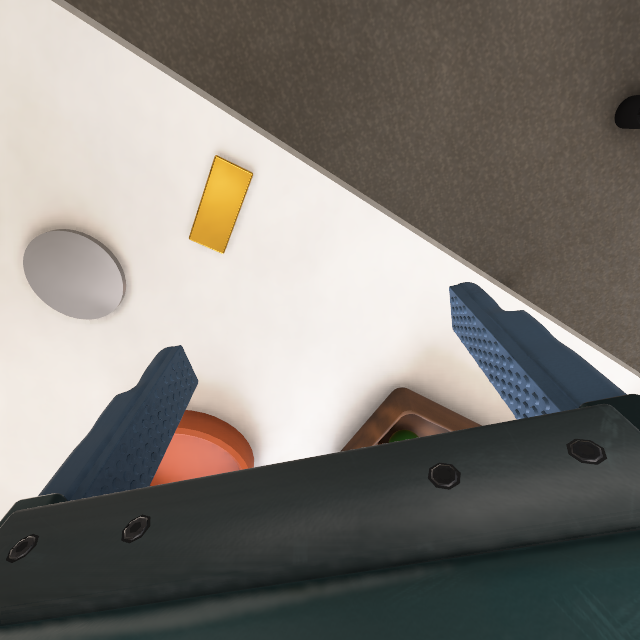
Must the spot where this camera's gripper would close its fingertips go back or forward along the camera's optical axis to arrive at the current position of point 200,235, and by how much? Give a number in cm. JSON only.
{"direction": "forward", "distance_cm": 10.0}

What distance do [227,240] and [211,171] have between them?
45 millimetres

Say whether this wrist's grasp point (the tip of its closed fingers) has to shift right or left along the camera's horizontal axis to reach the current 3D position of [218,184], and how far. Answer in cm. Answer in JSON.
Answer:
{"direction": "left", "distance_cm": 6.4}

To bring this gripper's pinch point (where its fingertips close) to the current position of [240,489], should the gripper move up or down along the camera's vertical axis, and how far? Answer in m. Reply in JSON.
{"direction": "down", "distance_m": 0.022}

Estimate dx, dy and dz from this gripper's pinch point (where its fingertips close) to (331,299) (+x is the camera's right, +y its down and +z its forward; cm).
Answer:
(1.0, -2.3, 12.8)

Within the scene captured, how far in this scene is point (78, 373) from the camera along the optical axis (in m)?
0.309

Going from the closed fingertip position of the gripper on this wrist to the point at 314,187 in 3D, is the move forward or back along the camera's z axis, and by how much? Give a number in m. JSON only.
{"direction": "forward", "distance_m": 0.089}

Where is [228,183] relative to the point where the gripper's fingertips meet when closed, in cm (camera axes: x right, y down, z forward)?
(-5.8, -9.5, 8.4)

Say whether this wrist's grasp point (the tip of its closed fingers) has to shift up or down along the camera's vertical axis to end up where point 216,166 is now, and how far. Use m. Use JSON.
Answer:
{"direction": "up", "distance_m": 0.104}

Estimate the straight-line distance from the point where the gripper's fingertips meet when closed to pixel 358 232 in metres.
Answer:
0.127

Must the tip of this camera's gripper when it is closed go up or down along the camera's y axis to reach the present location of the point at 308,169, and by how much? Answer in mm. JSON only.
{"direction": "up", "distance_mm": 104}

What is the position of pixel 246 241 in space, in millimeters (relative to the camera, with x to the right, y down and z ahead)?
(-52, -55, 258)

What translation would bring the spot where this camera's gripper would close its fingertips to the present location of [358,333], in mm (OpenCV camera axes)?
(33, 4, 142)

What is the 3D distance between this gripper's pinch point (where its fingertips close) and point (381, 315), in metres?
0.144

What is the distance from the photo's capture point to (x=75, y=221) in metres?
0.250

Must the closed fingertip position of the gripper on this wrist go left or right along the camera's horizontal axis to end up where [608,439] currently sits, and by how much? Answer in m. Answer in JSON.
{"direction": "right", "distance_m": 0.045}

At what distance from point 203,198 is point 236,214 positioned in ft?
0.076

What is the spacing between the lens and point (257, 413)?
333 mm

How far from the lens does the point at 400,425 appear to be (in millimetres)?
339

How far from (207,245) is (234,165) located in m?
0.057
